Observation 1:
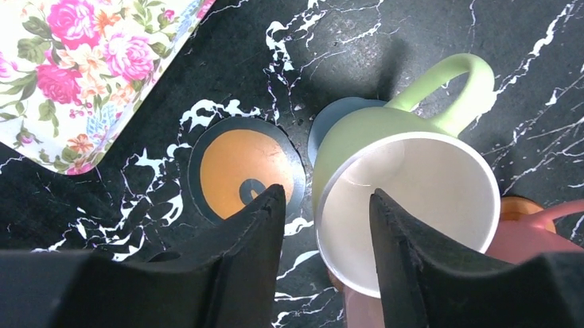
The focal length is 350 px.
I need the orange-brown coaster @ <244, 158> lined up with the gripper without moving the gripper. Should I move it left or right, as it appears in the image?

right

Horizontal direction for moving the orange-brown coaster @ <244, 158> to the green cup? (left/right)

right

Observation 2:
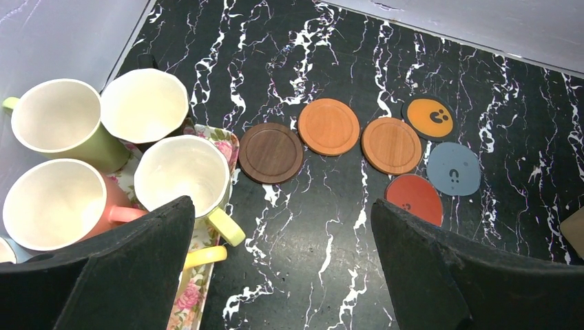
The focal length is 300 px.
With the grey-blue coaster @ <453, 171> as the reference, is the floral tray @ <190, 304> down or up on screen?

down

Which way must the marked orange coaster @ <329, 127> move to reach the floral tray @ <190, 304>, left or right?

left

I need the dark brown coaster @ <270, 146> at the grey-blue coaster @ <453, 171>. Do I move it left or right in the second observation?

right

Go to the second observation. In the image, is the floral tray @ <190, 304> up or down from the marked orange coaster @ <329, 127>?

down

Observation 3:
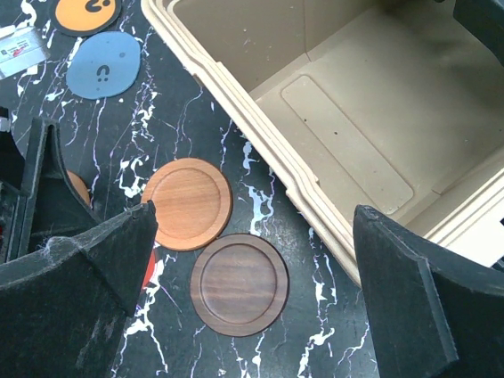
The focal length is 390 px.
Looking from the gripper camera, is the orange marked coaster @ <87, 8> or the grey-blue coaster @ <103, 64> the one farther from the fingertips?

the orange marked coaster

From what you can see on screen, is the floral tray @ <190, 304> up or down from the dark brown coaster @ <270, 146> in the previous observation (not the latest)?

down

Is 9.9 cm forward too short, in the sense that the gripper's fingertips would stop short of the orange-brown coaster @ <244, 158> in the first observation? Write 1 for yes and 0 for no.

0

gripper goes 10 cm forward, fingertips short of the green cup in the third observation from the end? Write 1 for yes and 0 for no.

0

